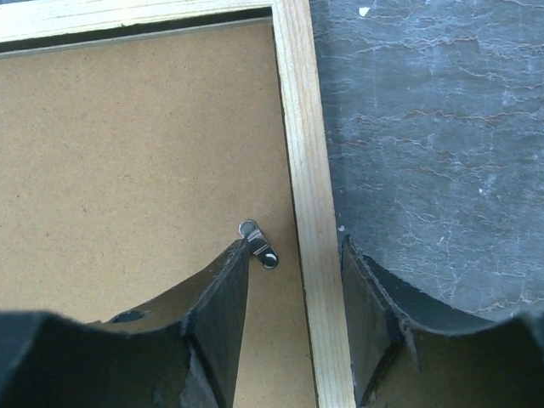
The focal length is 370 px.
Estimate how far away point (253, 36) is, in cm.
15.4
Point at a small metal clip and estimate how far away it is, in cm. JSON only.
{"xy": [249, 229], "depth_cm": 15.6}
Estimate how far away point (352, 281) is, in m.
0.111
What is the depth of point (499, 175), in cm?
16.2
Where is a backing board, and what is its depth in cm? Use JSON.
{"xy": [114, 144], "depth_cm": 15.6}
